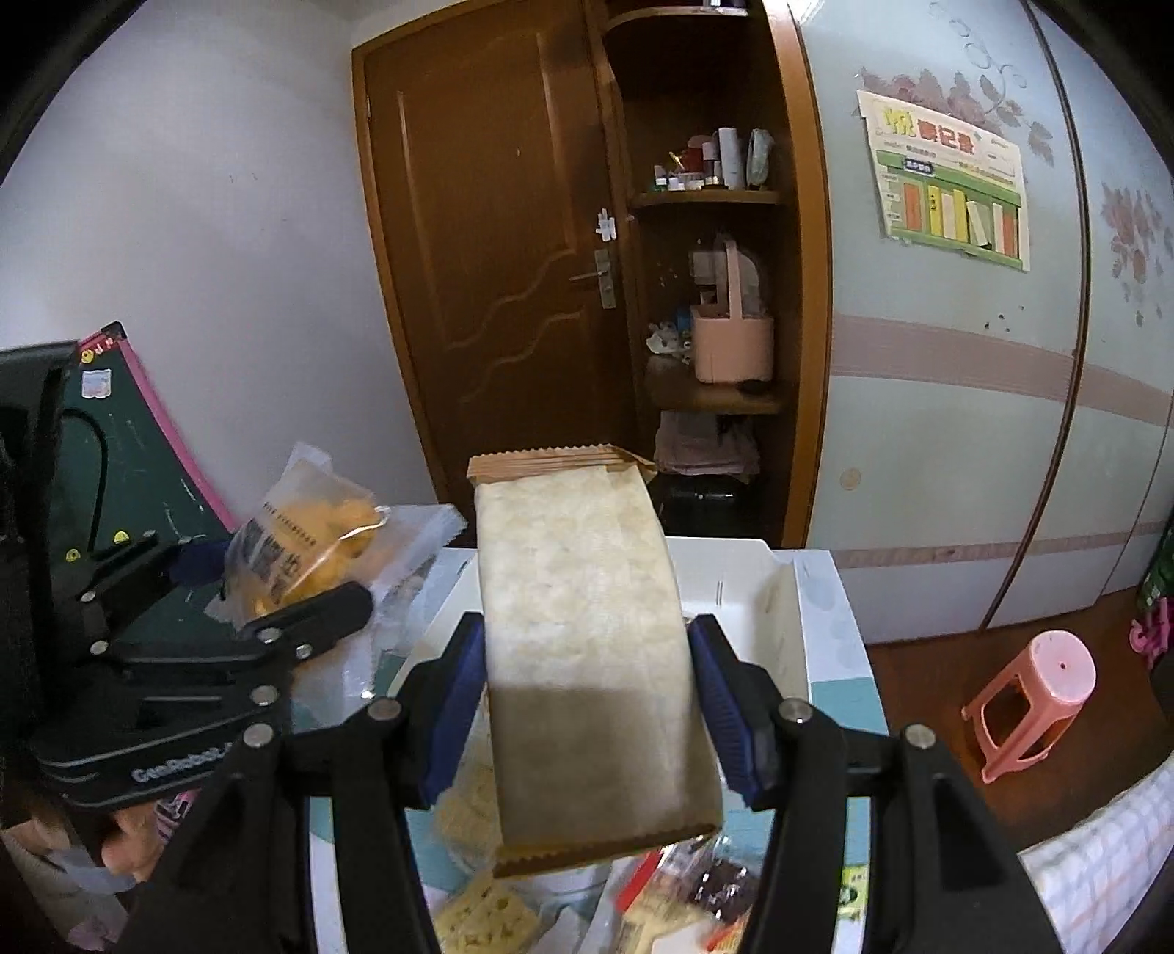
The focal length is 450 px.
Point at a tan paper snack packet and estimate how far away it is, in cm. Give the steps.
Position in the image: (588, 661)
Endpoints: (487, 666), (689, 651)
Span in pixels = √((689 - 487)² + (666 - 651)²) = 203 px
Physical span ≈ 5.1 cm
Distance from the camera = focal length · physical span / span in pixels = 450 · 5.1 / 203 = 11.3 cm
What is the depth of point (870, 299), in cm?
62.3
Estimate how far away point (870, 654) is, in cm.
105.6
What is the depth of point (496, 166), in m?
1.10
